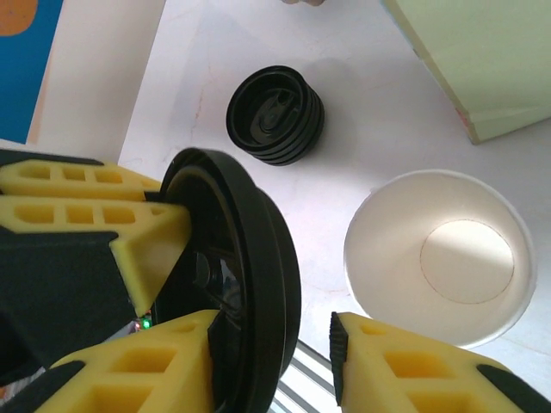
<question>Quick one: lateral offset from the jaws to the cup at (441, 260)? Give it in inches. A rough figure will do.</question>
<answer>Right 5 in</answer>
<question>Give me the depth of the cup at (441, 260). Give it in inches. A rough figure will do.</question>
<answer>10 in</answer>
<question>How far is the black lid at (276, 114) from the end of the gripper fingers? Give it in inches. A rough figure will do.</question>
<answer>11 in</answer>
